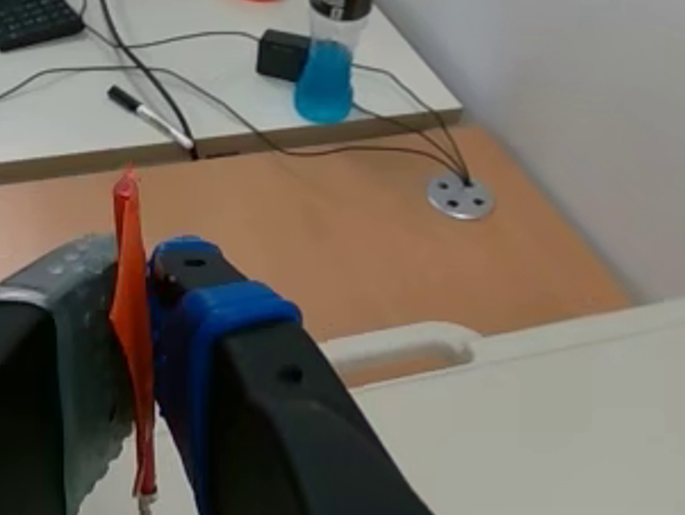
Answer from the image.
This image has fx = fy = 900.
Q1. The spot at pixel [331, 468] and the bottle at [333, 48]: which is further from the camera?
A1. the bottle at [333, 48]

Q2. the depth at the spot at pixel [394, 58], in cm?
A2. approximately 114.2 centimeters

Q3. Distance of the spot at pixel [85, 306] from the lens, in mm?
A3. approximately 107 millimeters

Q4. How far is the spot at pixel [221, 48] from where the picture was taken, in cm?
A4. approximately 110.0 centimeters

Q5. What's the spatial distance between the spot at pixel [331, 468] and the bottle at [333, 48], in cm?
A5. approximately 94.7 centimeters

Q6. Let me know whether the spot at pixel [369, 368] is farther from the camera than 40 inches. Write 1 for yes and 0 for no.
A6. 0

